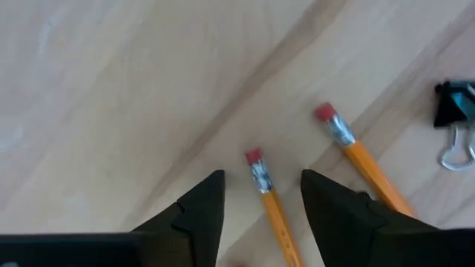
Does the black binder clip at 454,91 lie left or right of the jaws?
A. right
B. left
A
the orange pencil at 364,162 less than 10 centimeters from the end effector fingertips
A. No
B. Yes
B
